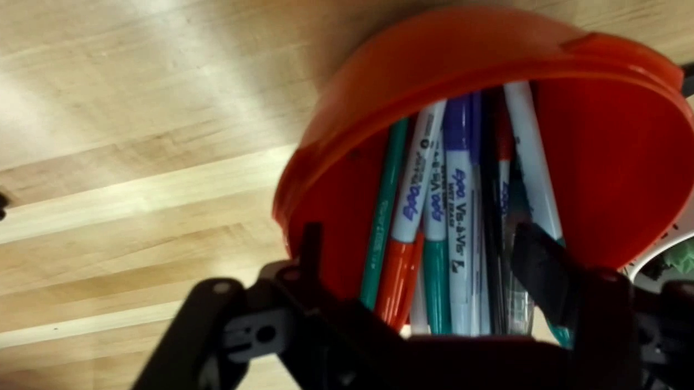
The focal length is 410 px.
### Tell which is farther away: the spot at x=142, y=46 or the spot at x=184, y=332.
the spot at x=142, y=46

### Which is farther from the spot the photo was taken from, the spot at x=90, y=333 or the spot at x=42, y=294?
the spot at x=90, y=333

### Estimate, in the real 3D scene, the distance from the spot at x=599, y=195 to the spot at x=142, y=46.
roughly 7.8in

### I want to know how far the spot at x=599, y=195 is from the camera.
roughly 6.7in

### Camera distance of the spot at x=636, y=109?
roughly 5.7in

### How much distance separates the camera from the spot at x=31, y=34?
roughly 6.3in

